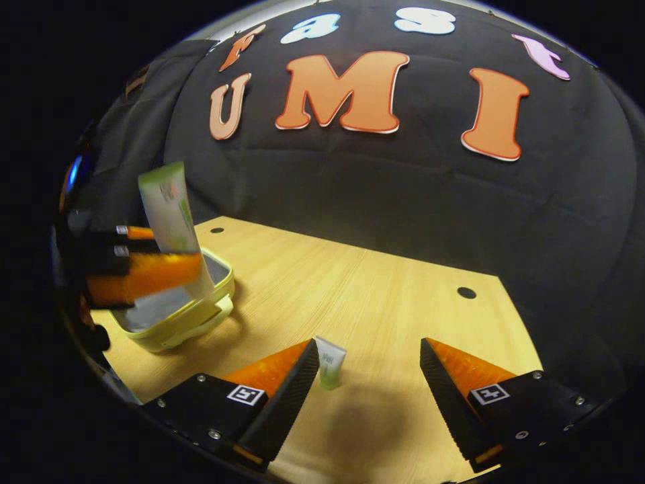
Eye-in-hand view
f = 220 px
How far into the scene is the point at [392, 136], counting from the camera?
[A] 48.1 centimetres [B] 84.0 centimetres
[A] 48.1 centimetres
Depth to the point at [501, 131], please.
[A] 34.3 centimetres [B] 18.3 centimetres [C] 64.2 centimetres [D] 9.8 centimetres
[A] 34.3 centimetres
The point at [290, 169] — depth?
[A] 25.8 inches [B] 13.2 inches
[A] 25.8 inches
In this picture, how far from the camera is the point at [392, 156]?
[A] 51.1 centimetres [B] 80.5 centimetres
[A] 51.1 centimetres
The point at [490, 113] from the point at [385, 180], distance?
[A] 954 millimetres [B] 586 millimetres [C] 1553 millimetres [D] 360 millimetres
[D] 360 millimetres
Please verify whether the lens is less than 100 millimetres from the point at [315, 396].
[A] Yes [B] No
[B] No
